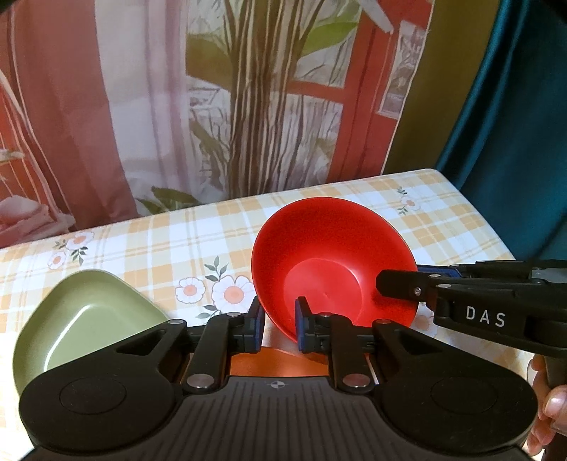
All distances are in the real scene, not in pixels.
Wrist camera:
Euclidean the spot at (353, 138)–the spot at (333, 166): 5.2 cm
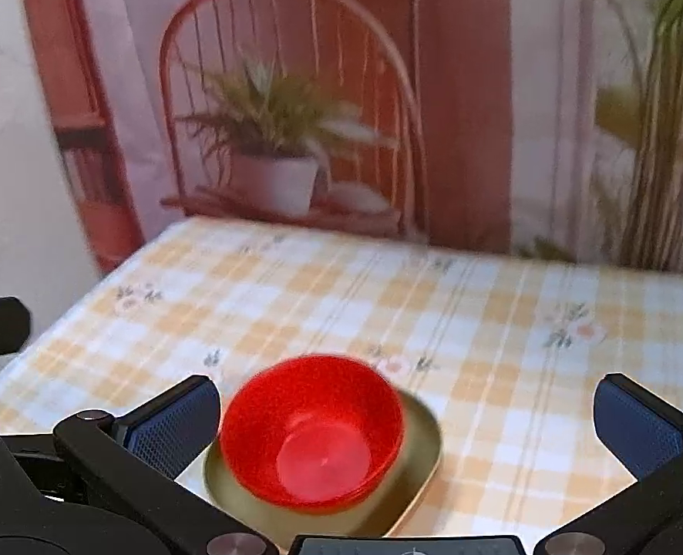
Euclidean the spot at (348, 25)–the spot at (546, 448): 50.8 cm
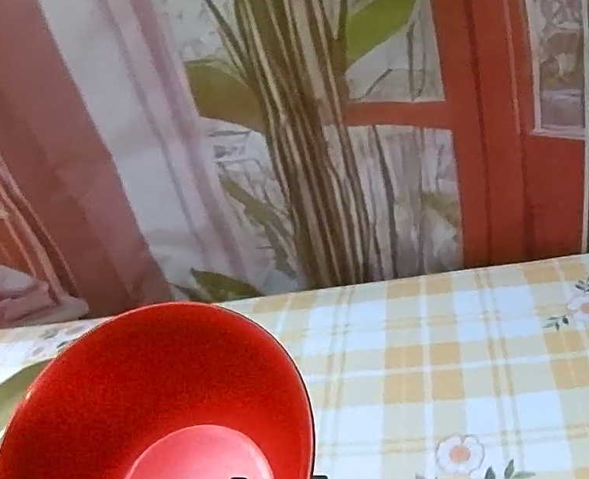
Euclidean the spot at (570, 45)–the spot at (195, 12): 26.9 cm
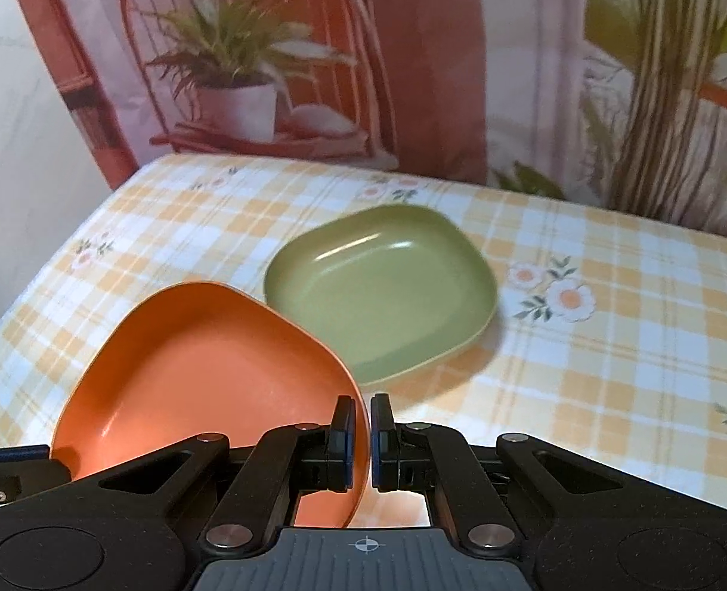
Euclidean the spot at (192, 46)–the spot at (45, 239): 79.8 cm
